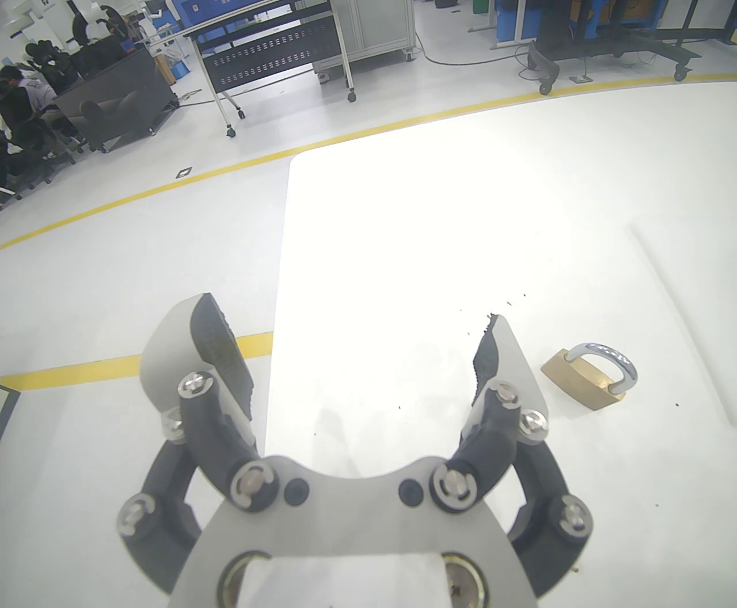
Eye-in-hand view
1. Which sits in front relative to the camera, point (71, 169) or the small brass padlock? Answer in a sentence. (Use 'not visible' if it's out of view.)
Looking at point (71, 169) and the small brass padlock, what sits nearer the lens is the small brass padlock.
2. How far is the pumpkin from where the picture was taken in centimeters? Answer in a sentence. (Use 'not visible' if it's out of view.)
not visible
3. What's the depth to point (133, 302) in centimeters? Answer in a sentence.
The photo places point (133, 302) at a depth of 139.0cm.
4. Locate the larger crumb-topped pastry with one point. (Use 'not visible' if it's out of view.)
not visible
